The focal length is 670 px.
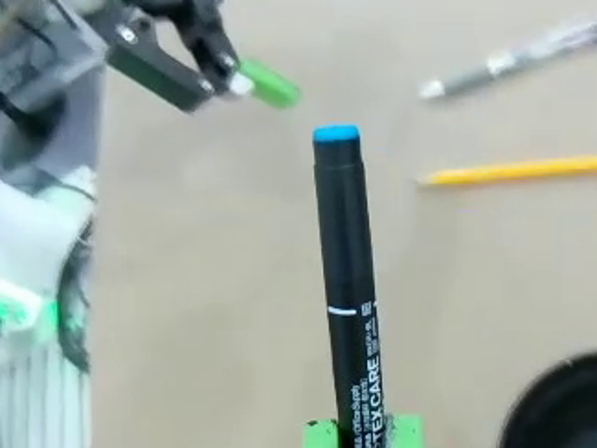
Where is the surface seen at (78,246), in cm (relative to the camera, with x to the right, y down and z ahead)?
(-25.3, 2.2, 74.0)

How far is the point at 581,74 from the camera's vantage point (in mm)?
402

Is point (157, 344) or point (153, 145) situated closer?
point (157, 344)

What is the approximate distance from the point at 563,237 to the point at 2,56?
116.54 inches

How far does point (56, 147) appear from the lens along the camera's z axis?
214.8 cm

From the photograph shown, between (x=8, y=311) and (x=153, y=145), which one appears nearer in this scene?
(x=153, y=145)

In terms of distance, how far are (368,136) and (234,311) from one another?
149 millimetres

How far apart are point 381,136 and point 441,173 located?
2.29 inches

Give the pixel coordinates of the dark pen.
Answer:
(346, 320)

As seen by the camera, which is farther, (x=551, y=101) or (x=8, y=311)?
(x=8, y=311)

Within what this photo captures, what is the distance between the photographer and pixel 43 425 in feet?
2.119

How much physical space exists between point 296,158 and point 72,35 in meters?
2.363

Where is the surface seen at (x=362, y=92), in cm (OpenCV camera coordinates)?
(4.5, -9.6, 48.0)

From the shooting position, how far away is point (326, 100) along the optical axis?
49.4 cm

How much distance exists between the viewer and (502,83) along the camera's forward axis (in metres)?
0.426

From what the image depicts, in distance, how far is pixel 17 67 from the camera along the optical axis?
8.665 ft

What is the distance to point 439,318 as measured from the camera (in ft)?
1.185

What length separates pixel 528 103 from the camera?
409 millimetres
